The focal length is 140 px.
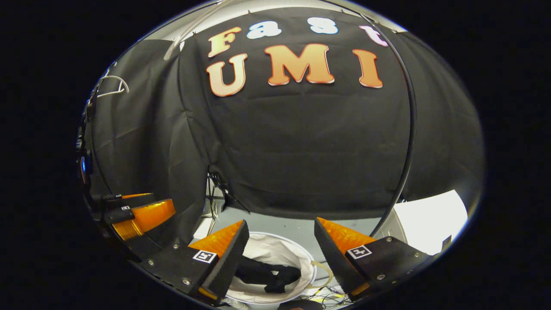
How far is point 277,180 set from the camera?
3.163ft

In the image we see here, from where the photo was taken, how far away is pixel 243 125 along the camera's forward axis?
81.8cm

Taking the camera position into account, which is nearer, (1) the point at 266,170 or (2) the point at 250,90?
(2) the point at 250,90

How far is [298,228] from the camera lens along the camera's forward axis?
1.022m

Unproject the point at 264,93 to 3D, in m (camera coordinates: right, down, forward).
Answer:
(-0.070, -0.413, 0.695)

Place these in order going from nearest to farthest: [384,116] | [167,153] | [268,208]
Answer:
[384,116] → [167,153] → [268,208]

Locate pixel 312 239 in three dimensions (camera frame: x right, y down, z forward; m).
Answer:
(0.288, 0.734, 0.897)

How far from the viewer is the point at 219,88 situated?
737mm

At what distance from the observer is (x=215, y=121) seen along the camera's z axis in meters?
0.868

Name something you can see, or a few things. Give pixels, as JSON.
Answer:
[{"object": "bare white hanger", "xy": [112, 85]}, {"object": "hamper", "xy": [275, 245]}]

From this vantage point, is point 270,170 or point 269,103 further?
point 270,170

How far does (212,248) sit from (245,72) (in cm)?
88.6

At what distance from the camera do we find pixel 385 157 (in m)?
0.711

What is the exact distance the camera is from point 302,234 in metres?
0.958

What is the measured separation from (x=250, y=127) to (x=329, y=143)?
490mm

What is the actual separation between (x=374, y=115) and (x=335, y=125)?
0.865 feet

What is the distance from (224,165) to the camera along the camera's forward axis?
106.7cm

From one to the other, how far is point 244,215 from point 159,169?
0.884 metres
